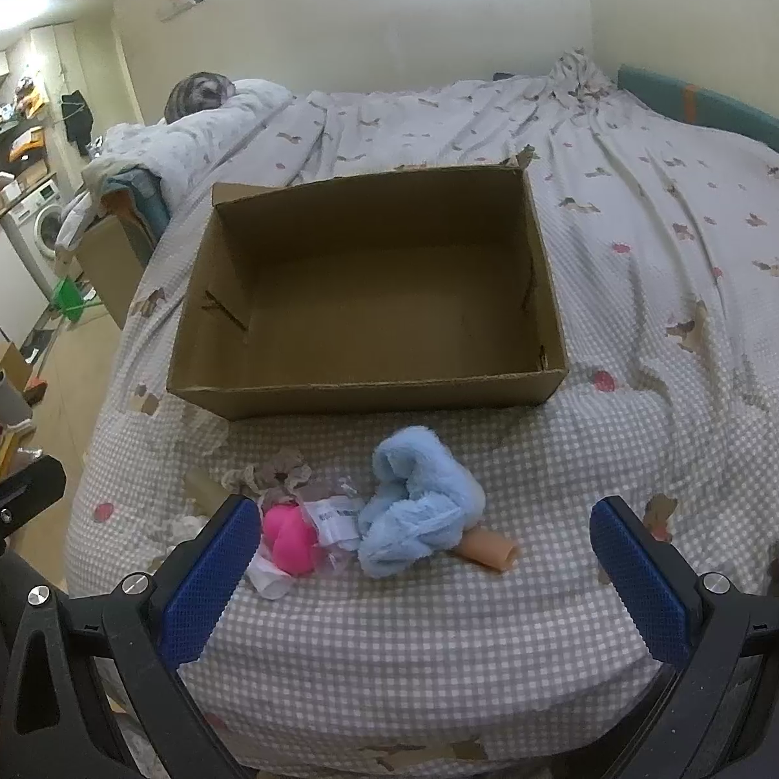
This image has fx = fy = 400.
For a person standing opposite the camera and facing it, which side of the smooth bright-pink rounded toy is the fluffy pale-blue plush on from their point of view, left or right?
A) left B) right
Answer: A
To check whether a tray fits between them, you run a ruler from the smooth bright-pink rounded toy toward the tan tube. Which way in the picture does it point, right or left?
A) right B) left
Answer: A
